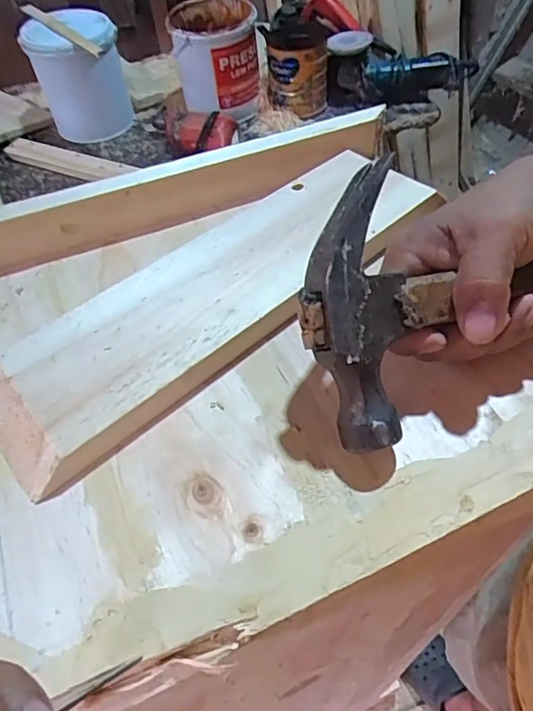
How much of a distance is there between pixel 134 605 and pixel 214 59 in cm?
113.8

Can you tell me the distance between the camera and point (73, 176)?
115.0cm

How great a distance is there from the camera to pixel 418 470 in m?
0.251

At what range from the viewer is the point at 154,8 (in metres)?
2.102

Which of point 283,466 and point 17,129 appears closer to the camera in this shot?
point 283,466

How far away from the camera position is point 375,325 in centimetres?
23.5

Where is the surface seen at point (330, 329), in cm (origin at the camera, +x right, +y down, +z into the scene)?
(2.8, -1.2, 22.7)

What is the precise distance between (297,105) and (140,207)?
91.7cm

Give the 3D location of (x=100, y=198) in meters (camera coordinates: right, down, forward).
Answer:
(-0.111, -0.105, 0.351)

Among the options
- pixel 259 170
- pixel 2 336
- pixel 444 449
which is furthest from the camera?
pixel 259 170

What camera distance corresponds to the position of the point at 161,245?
37.9 cm

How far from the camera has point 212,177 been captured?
37.7cm

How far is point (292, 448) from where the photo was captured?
0.857ft

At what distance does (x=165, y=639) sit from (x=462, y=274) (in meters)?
0.205

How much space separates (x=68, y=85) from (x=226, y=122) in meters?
0.377

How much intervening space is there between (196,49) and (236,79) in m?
0.109

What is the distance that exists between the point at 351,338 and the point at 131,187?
0.681 feet

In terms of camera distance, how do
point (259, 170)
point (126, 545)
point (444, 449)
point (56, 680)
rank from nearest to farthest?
1. point (56, 680)
2. point (126, 545)
3. point (444, 449)
4. point (259, 170)

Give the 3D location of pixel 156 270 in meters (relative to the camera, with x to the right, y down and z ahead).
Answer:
(-0.067, -0.052, 0.321)

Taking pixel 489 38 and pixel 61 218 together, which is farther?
pixel 489 38

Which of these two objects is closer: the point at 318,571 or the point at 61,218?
the point at 318,571

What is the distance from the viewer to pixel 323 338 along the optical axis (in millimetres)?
231

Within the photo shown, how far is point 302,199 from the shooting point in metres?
0.361
